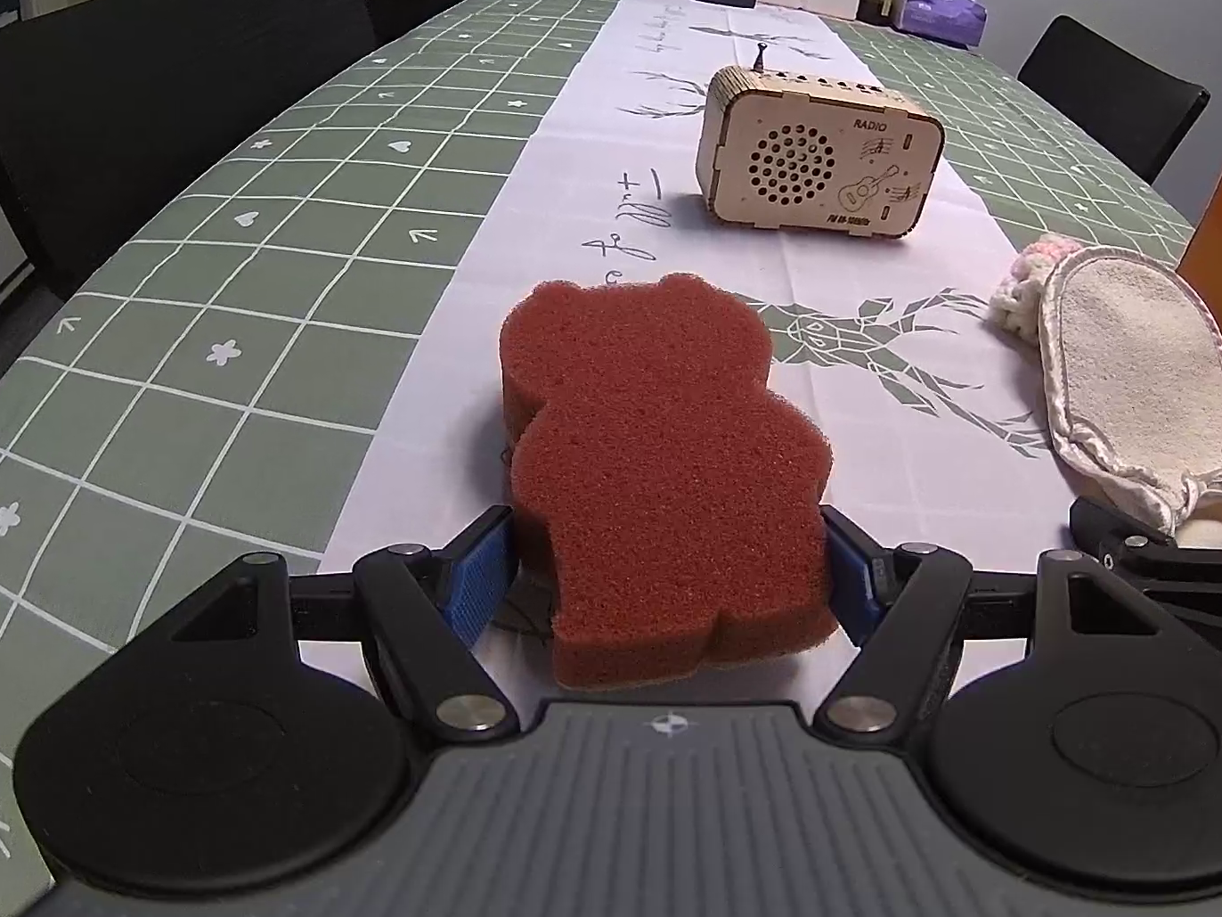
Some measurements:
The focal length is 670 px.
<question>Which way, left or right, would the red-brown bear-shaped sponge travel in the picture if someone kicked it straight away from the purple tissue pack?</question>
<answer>left</answer>
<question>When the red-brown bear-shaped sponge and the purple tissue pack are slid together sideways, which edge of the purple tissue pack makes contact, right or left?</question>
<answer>left</answer>
